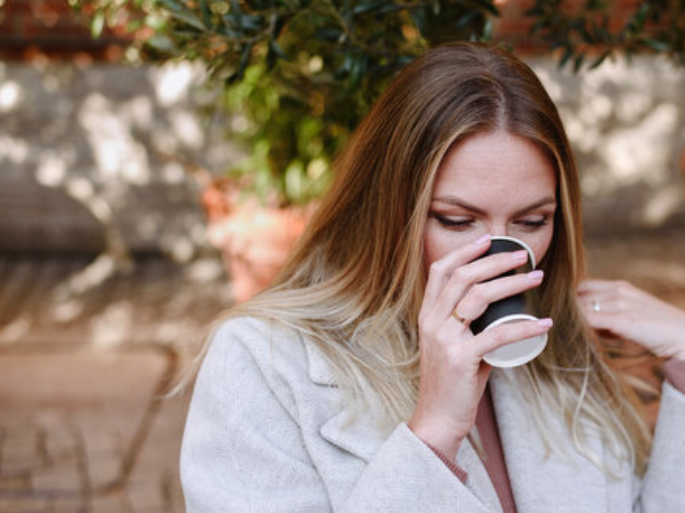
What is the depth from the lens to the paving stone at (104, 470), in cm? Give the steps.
Opposite edges: (101, 450), (101, 491)
Physical size parallel to the image plane ≈ 17.2 cm
Size in pixels = 491 − 450 = 41 px
Focal length ≈ 880 px
Distance = focal length × physical size ÷ size in pixels = 880 × 17.2 ÷ 41 = 369.2 cm
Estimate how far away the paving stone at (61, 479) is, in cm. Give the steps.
Opposite edges: (32, 478), (83, 475)
Physical size parallel to the image plane ≈ 21.5 cm
Size in pixels = √((83 − 32)² + (478 − 475)²) = 51 px
Distance = focal length × physical size ÷ size in pixels = 880 × 21.5 ÷ 51 = 371.0 cm
